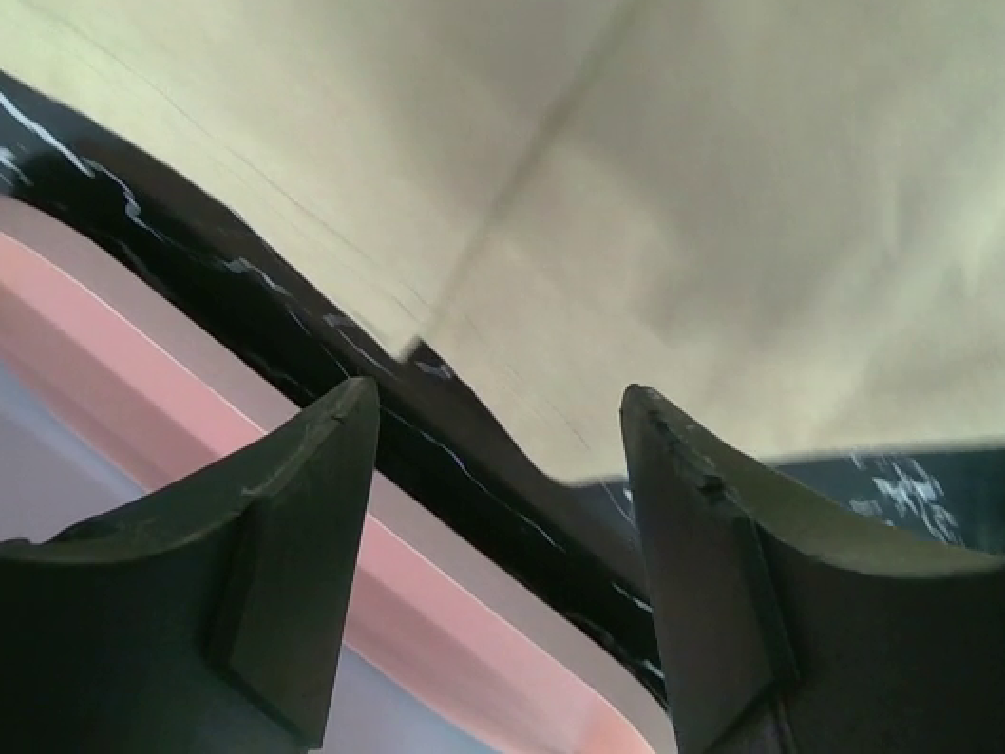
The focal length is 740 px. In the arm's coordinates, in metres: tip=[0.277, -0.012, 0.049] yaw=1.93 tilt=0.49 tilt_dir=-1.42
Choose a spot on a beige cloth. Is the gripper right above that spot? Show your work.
Beige cloth: pixel (736, 128)
Going straight down, the gripper lands at: (580, 280)
Offset right in the picture ≈ 0.027 m
Offset up in the picture ≈ 0.049 m
Picture right, in the arm's axes = (cos(yaw), sin(yaw)) = (cos(1.93), sin(1.93)) = (-0.352, 0.936)
Picture up, in the arm's axes = (-sin(yaw), cos(yaw)) = (-0.936, -0.352)
Move = offset right × picture right + offset up × picture up = 0.027 × (-0.352, 0.936) + 0.049 × (-0.936, -0.352) = (-0.055, 0.008) m
Goal = tip + move = (0.277, -0.012) + (-0.055, 0.008) = (0.222, -0.004) m
Length of the move = √((-0.055)² + 0.008²) = 0.056 m
Lined up (within 0.02 m)? 0.056 ≥ 0.02, so no
